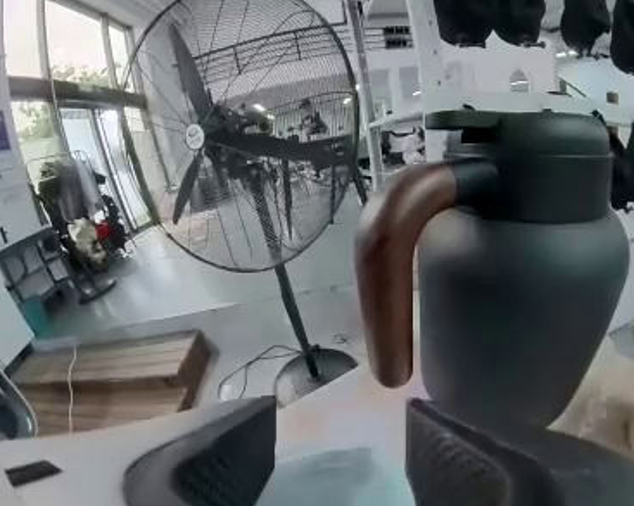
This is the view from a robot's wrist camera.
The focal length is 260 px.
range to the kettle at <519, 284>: 10.0 centimetres
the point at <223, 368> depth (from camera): 128.6 centimetres
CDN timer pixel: Not in this picture
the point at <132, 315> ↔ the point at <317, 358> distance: 127.6 centimetres
